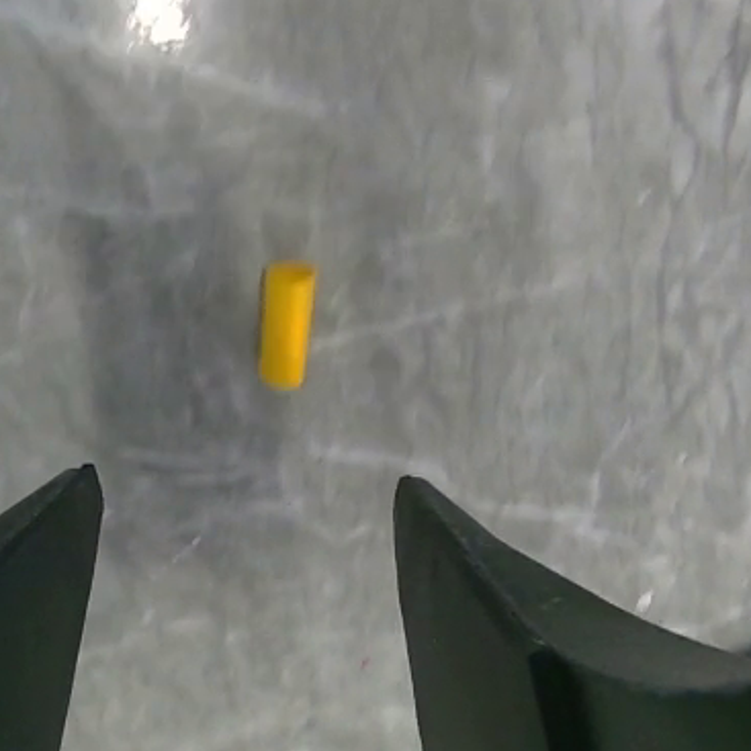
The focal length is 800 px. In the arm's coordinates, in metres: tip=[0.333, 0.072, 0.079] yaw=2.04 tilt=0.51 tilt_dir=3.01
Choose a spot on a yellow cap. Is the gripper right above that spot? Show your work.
Yellow cap: at (289, 279)
Going straight down, the gripper lands at: (179, 348)
Gap right in the image: about 0.027 m
Gap up in the image: about 0.020 m
Image right, in the arm's axes = (cos(yaw), sin(yaw)) = (cos(2.04), sin(2.04)) = (-0.452, 0.892)
Image up, in the arm's axes = (-sin(yaw), cos(yaw)) = (-0.892, -0.452)
Move = gap right * image right + gap up * image up = 0.027 * (-0.452, 0.892) + 0.020 * (-0.892, -0.452) = (-0.030, 0.015) m
New position = tip + move = (0.333, 0.072) + (-0.030, 0.015) = (0.303, 0.087) m
Length of the move = sqrt((-0.030)^2 + 0.015^2) = 0.034 m
Lined up (within 0.02 m)? 0.034 >= 0.02, so no
